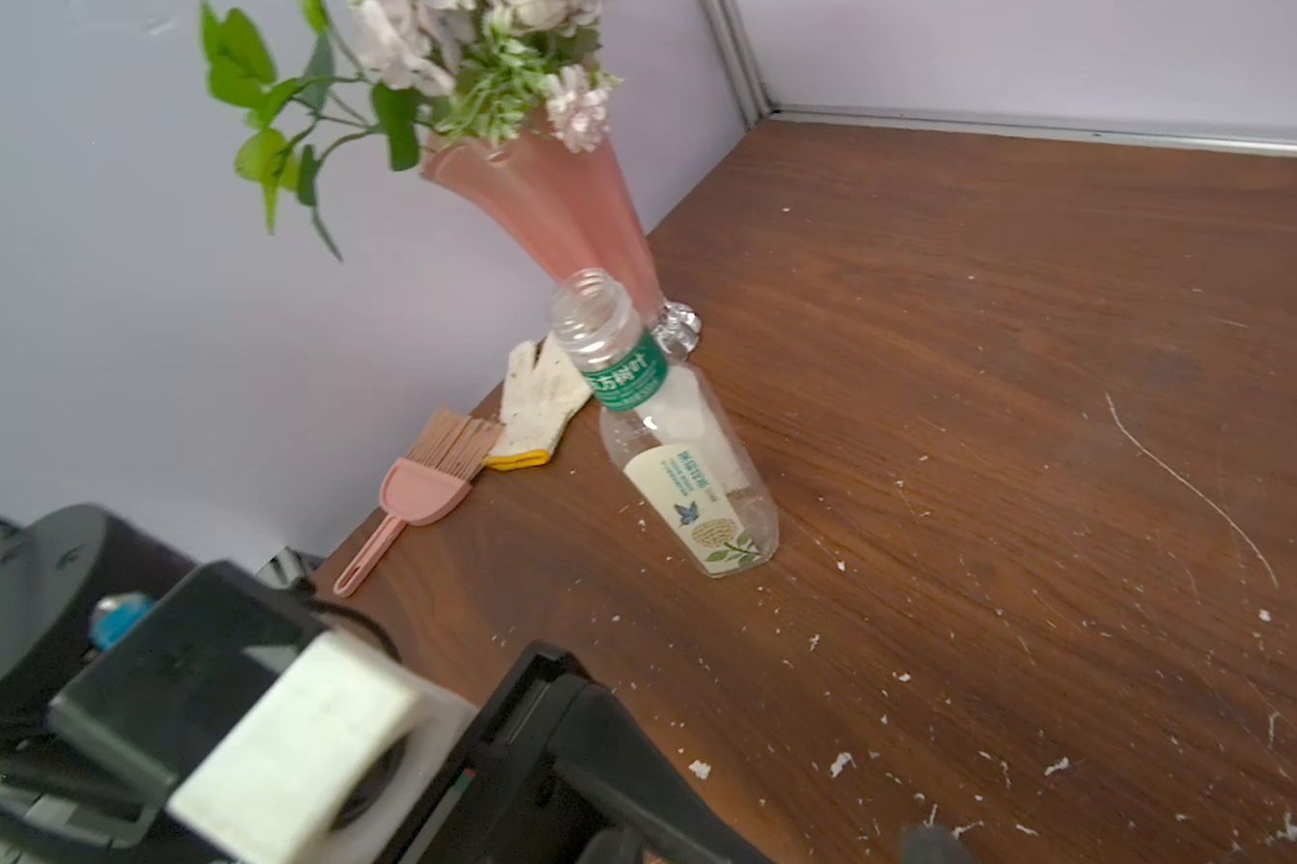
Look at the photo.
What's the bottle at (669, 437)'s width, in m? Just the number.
0.065
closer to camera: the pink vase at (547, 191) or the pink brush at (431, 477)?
pink vase
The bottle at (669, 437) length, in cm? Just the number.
20.2
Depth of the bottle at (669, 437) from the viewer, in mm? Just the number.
348
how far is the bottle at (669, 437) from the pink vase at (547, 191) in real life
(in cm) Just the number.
20.6
